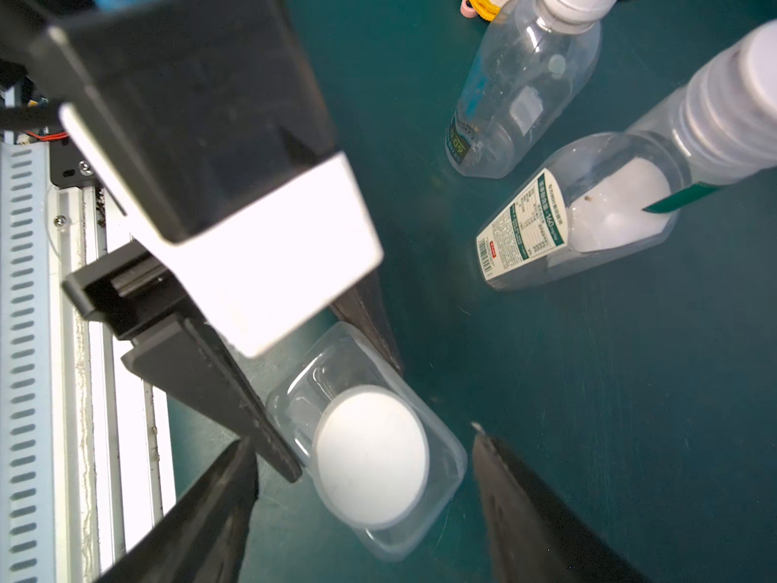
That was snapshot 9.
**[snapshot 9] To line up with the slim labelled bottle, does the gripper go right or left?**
right

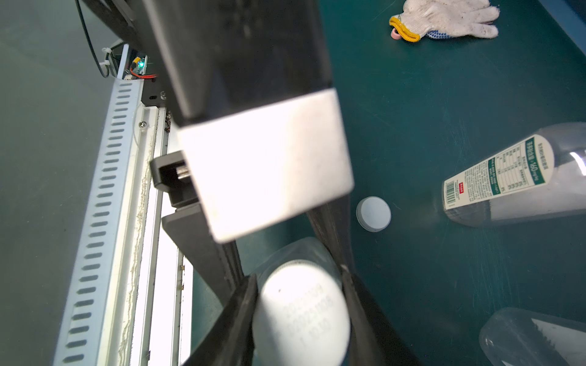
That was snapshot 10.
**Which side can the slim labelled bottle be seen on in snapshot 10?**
right

